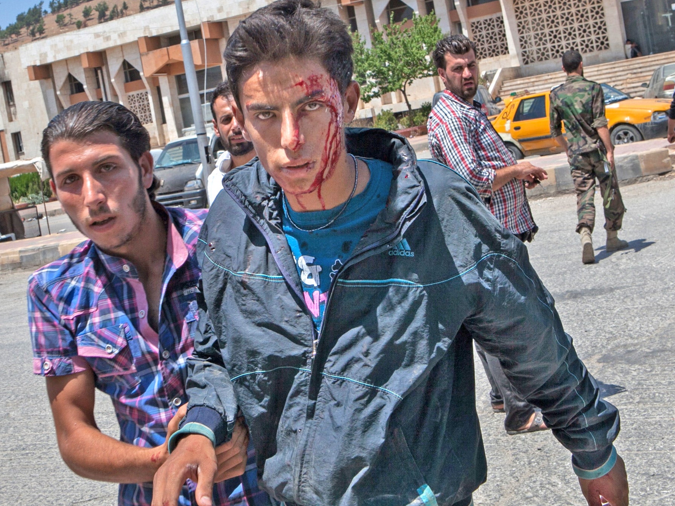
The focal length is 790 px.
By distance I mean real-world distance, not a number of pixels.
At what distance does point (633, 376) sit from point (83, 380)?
141 inches

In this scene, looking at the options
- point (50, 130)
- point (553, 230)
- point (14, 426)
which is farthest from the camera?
point (553, 230)

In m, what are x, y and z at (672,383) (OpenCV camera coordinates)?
(1.87, 0.73, 4.43)

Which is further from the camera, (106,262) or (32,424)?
(32,424)

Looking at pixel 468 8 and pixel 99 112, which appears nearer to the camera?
pixel 99 112

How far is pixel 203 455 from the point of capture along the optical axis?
1604mm

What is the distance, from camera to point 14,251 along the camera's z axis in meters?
15.4

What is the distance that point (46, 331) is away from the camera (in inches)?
79.4

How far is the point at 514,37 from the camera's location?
115 ft

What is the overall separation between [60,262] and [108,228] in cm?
19

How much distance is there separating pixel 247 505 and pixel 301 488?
0.42m

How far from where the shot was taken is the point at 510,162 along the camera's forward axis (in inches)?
179

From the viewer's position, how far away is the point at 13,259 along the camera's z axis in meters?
15.3

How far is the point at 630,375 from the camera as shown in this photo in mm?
4685

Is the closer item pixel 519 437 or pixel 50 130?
pixel 50 130

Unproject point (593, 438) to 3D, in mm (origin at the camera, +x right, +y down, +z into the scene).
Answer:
(578, 419, 1785)

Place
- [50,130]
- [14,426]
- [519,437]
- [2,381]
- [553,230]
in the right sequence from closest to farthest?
[50,130] < [519,437] < [14,426] < [2,381] < [553,230]

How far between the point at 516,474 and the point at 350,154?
245cm

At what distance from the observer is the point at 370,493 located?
1592 millimetres

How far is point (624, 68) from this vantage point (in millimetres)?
31053

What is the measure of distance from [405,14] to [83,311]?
129 ft

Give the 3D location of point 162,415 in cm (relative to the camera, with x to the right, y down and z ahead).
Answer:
(-44, 41, 199)

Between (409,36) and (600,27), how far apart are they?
322 inches
